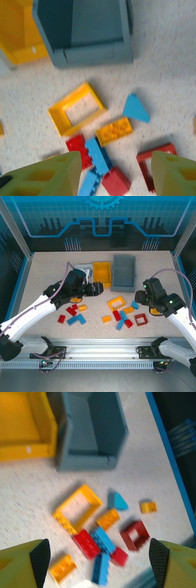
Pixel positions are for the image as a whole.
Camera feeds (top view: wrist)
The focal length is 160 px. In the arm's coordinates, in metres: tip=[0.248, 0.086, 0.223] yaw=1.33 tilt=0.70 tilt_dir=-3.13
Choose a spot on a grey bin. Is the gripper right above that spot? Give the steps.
Grey bin: pixel (88, 55)
Where the gripper would land: (140, 141)
Offset right in the image ≈ -0.080 m
Offset up in the image ≈ 0.154 m
Image right, in the arm's axes = (cos(yaw), sin(yaw)) = (cos(1.33), sin(1.33)) = (0.238, 0.971)
Image up, in the arm's axes = (-sin(yaw), cos(yaw)) = (-0.971, 0.238)
Move = offset right × image right + offset up × image up = -0.080 × (0.238, 0.971) + 0.154 × (-0.971, 0.238) = (-0.169, -0.041) m
Target = tip + move = (0.248, 0.086) + (-0.169, -0.041) = (0.079, 0.045) m
Length of the move = √((-0.169)² + (-0.041)²) = 0.174 m
Lined up (within 0.02 m)? 0.174 ≥ 0.02, so no
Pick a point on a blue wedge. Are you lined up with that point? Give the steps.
Blue wedge: pixel (136, 109)
Where the gripper would land: (140, 141)
Offset right in the image ≈ -0.001 m
Offset up in the image ≈ 0.056 m
Image right, in the arm's axes = (cos(yaw), sin(yaw)) = (cos(1.33), sin(1.33)) = (0.238, 0.971)
Image up, in the arm's axes = (-sin(yaw), cos(yaw)) = (-0.971, 0.238)
Move = offset right × image right + offset up × image up = -0.001 × (0.238, 0.971) + 0.056 × (-0.971, 0.238) = (-0.055, 0.012) m
Target = tip + move = (0.248, 0.086) + (-0.055, 0.012) = (0.193, 0.098) m
Length of the move = √((-0.055)² + 0.012²) = 0.056 m
Lined up (within 0.02 m)? 0.056 ≥ 0.02, so no
